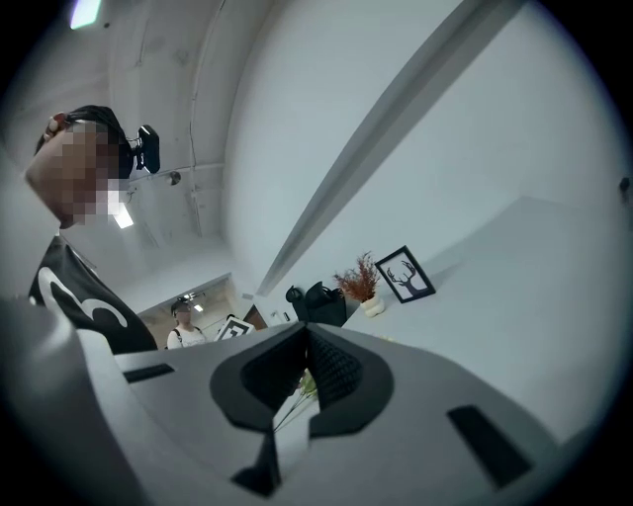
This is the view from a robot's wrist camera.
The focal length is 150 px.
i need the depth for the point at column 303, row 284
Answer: I'd say 159.6cm.
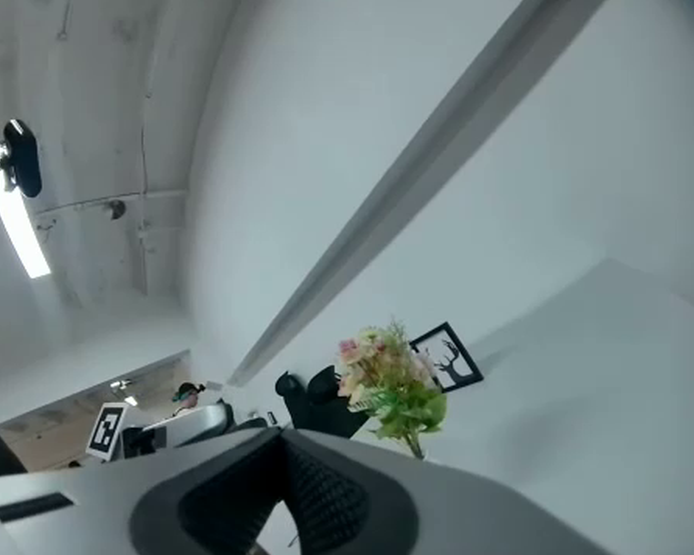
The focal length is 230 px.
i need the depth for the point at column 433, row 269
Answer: I'd say 99.4cm.
